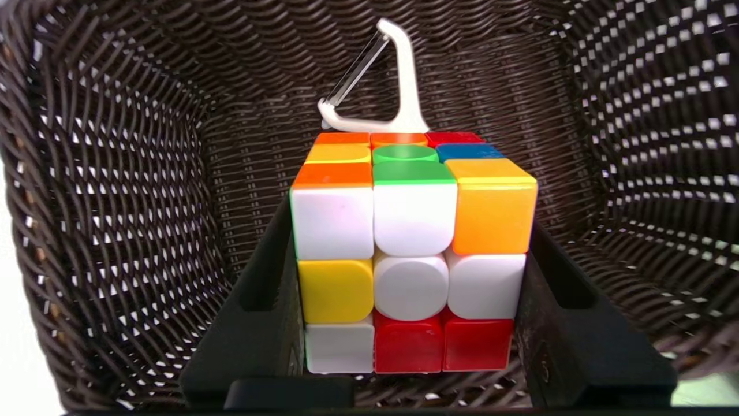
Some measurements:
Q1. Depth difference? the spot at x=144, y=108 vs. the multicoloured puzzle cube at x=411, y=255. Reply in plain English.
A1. Around 0.104 m deeper.

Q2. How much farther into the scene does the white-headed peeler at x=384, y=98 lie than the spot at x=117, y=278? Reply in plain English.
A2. Approximately 0.059 m.

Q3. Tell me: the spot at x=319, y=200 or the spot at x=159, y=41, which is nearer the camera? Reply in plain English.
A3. Should be the spot at x=319, y=200.

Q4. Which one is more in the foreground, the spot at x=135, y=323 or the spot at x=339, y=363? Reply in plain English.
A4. It looks like the spot at x=339, y=363 is nearer.

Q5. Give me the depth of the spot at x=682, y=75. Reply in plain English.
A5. Roughly 0.154 m.

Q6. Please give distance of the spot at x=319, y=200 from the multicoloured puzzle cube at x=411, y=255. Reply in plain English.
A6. I'd say 0.028 m.

